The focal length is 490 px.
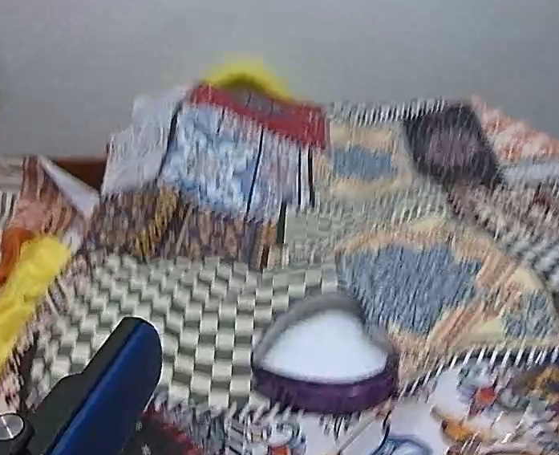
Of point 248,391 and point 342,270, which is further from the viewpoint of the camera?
point 342,270

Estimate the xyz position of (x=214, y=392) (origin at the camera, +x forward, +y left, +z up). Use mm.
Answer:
(347, 51, -121)

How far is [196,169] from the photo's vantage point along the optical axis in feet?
2.086

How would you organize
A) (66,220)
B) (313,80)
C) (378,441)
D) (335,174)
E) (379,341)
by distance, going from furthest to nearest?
(313,80) > (66,220) > (335,174) > (379,341) > (378,441)

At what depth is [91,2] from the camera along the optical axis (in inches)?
53.55

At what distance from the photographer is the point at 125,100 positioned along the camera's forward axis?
5.011ft

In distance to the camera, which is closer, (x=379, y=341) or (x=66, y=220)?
(x=379, y=341)

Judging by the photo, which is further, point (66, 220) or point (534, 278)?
point (66, 220)

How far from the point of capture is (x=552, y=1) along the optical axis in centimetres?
133.1

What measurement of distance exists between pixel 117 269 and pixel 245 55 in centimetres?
114.1

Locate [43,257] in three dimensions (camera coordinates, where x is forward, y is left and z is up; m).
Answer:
(0.574, 0.300, -0.043)

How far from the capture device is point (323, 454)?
11.55 inches

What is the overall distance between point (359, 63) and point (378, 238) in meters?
1.109

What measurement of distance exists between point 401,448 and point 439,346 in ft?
0.373

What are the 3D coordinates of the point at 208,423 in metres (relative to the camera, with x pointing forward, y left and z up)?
(0.320, 0.052, -0.134)

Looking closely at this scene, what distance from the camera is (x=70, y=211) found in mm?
960

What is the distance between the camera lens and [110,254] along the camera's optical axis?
20.18 inches

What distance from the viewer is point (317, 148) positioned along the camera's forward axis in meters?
0.801

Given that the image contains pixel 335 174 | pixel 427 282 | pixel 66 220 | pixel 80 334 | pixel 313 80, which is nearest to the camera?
pixel 80 334

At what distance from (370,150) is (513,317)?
1.731 ft

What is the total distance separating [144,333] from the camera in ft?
0.371

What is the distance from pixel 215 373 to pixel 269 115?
1.815 ft

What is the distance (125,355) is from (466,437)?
227 mm
